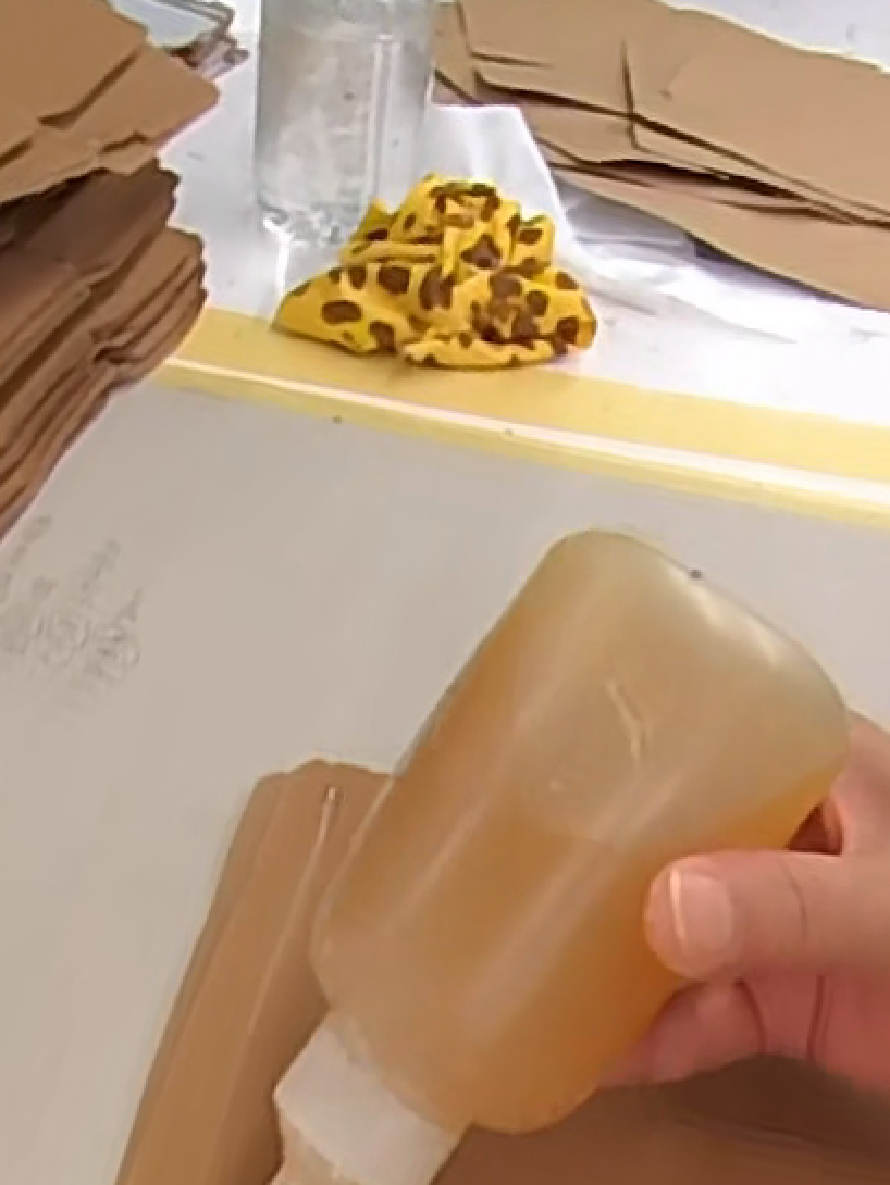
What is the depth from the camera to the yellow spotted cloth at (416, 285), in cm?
52.5
